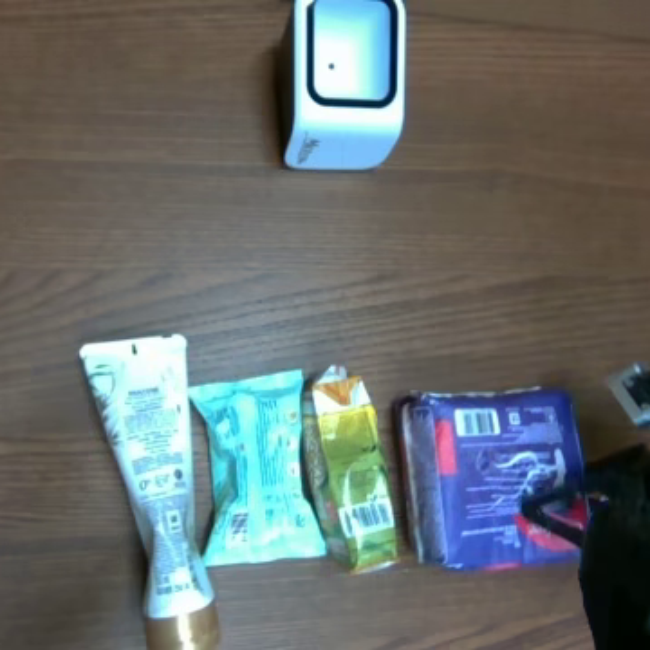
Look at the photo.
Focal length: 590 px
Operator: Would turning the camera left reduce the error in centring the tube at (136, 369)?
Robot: Yes.
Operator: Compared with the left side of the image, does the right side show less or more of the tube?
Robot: Less.
